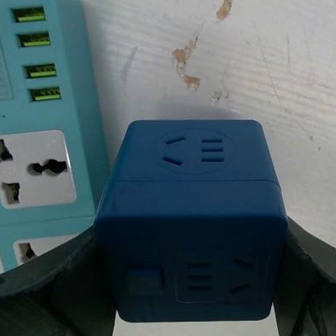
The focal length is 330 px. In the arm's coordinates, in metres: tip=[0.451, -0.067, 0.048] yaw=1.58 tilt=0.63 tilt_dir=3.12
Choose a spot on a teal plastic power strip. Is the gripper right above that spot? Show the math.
Teal plastic power strip: at (22, 114)
Going straight down, the gripper lands at: (198, 211)
Offset right in the picture ≈ -0.076 m
Offset up in the picture ≈ 0.043 m
Picture right, in the arm's axes = (cos(yaw), sin(yaw)) = (cos(1.58), sin(1.58)) = (-0.009, 1.000)
Picture up, in the arm's axes = (-sin(yaw), cos(yaw)) = (-1.000, -0.009)
Move = offset right × picture right + offset up × picture up = -0.076 × (-0.009, 1.000) + 0.043 × (-1.000, -0.009) = (-0.042, -0.076) m
Target = tip + move = (0.451, -0.067) + (-0.042, -0.076) = (0.409, -0.143) m
Distance to move = √((-0.042)² + (-0.076)²) = 0.087 m
Lined up (within 0.02 m)? 0.087 ≥ 0.02, so no
